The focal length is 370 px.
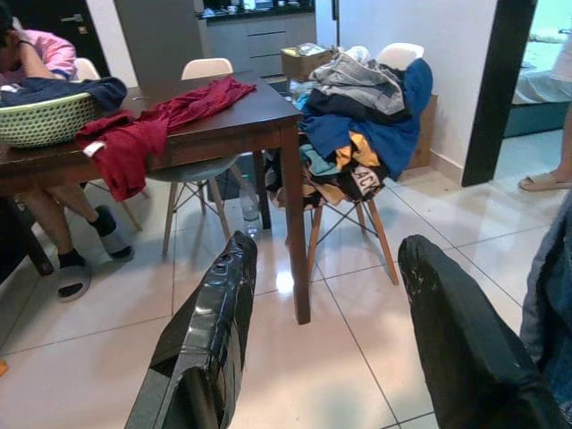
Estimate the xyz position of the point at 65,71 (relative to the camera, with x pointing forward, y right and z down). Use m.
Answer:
(1.187, -0.732, -0.473)

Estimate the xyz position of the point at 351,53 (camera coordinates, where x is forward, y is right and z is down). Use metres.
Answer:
(1.012, 0.172, -0.452)

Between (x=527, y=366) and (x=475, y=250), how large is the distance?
1.446 metres

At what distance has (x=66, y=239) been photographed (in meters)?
1.323

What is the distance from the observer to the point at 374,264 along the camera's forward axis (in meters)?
1.331

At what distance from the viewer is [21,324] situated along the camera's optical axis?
1.210 m

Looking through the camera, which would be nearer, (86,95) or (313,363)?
(86,95)

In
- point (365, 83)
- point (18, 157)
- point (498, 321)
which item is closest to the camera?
point (498, 321)

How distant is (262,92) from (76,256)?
947mm

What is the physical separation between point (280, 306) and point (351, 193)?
0.468 m

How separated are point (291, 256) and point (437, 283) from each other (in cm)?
93.4

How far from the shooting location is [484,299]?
7.4 centimetres

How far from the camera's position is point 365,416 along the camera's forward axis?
0.889 m

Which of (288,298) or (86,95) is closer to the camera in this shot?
(86,95)

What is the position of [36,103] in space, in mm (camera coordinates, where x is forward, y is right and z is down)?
(691, -482, -214)

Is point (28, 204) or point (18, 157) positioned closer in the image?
point (18, 157)

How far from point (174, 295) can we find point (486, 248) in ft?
3.770

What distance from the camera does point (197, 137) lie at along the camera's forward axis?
0.767 m

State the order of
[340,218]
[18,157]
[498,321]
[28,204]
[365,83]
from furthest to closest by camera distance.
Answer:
[340,218]
[28,204]
[365,83]
[18,157]
[498,321]

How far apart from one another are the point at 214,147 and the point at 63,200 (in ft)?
2.573

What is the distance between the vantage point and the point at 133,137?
71.8 centimetres

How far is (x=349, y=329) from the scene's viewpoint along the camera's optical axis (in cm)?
110.1

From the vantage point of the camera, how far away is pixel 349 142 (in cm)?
95.9
